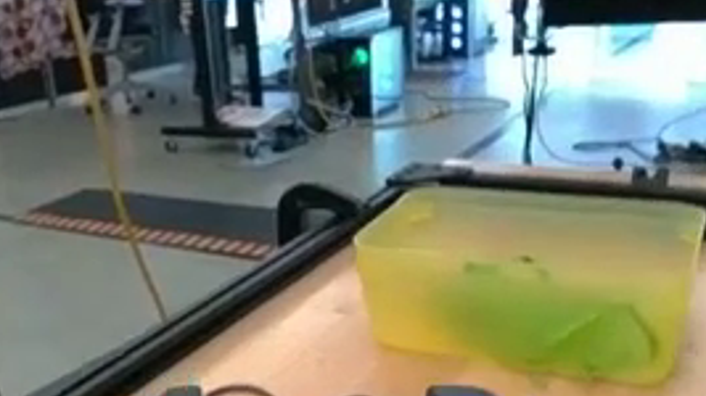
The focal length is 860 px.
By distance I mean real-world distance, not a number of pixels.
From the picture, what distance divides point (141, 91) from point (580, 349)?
5246mm

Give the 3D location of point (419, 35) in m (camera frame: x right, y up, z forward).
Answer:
(0.376, 0.976, 5.464)

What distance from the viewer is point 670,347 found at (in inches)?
18.39

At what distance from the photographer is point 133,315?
2.602 m

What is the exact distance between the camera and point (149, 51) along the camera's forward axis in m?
5.397

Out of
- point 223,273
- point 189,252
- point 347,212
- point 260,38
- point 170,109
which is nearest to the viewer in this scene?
point 347,212

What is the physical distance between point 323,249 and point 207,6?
13.182ft

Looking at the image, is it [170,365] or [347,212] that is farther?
[347,212]

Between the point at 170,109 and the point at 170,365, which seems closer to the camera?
the point at 170,365

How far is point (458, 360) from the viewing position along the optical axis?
0.506 m

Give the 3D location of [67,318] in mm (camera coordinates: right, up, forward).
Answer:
(-906, -378, 2603)

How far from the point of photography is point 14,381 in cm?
220.8

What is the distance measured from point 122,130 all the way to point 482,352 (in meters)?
4.841

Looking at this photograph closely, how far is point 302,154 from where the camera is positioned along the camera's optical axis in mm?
4233

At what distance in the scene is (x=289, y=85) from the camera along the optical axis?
16.105ft

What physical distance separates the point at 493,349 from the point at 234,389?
15.0 centimetres

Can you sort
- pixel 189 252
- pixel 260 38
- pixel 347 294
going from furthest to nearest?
pixel 260 38 > pixel 189 252 > pixel 347 294

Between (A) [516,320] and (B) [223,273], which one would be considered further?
(B) [223,273]

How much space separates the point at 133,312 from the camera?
8.538 ft

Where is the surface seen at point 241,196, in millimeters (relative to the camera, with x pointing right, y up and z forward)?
(-491, 2, 3713)

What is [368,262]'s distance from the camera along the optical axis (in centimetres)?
50.9

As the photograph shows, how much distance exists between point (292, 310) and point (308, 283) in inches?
1.92

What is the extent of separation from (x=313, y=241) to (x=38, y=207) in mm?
3337
